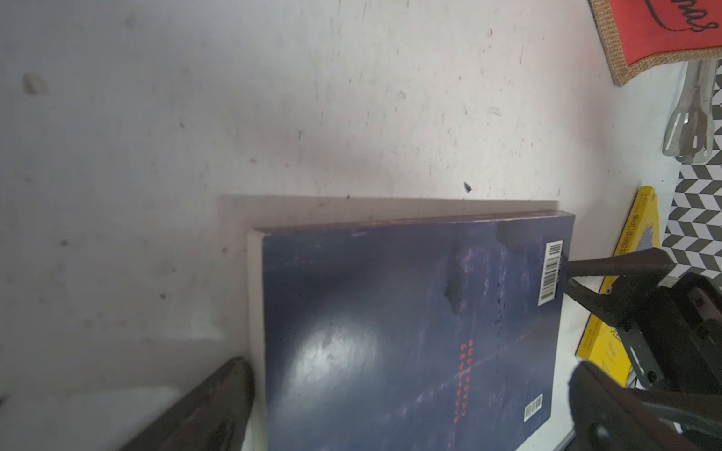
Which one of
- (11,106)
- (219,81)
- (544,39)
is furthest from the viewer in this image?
(544,39)

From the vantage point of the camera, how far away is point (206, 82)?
0.083m

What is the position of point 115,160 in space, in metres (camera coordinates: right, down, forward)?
(-0.055, -0.014, 0.074)

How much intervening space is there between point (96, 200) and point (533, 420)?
25.0 cm

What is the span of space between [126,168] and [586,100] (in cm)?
26.7

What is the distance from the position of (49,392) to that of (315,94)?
9.4cm

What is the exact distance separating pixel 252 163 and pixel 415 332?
0.083 m

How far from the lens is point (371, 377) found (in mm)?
113

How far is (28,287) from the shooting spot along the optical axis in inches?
2.70

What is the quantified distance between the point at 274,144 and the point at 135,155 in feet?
0.112

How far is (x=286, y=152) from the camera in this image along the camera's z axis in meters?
0.098

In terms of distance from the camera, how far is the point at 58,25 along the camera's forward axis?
2.60 inches

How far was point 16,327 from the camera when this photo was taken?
68mm

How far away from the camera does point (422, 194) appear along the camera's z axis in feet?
0.441

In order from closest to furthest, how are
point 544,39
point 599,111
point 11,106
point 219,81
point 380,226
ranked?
point 11,106
point 219,81
point 380,226
point 544,39
point 599,111

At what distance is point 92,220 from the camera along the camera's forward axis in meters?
0.073

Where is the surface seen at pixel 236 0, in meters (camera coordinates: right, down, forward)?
(-0.033, -0.056, 0.084)

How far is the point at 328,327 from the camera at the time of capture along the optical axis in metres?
0.099

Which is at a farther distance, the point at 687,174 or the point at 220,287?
the point at 687,174

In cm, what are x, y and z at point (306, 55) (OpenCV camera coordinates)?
(-1.6, -4.9, 9.7)

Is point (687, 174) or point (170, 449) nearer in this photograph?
point (170, 449)

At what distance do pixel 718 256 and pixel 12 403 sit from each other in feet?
2.836
